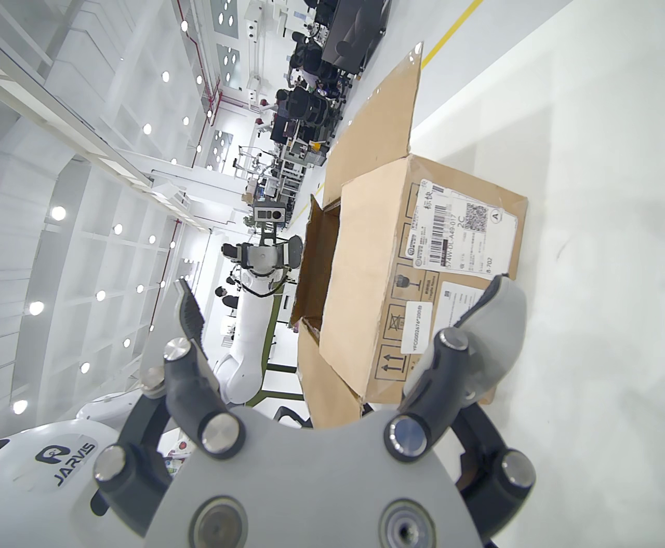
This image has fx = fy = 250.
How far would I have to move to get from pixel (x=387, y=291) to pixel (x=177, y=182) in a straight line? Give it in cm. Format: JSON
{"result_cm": 628.1}
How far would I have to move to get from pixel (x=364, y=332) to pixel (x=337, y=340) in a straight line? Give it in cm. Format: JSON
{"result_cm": 6.0}
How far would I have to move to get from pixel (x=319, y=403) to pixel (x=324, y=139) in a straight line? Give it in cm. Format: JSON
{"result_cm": 465.7}
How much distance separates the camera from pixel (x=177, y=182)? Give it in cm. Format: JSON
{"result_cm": 532.9}
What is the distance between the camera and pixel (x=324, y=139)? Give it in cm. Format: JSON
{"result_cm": 436.6}
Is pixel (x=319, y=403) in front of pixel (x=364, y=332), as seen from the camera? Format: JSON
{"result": false}
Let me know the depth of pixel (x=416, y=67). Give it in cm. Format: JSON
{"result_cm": 23.3}
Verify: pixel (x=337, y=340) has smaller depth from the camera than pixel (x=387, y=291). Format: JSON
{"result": false}
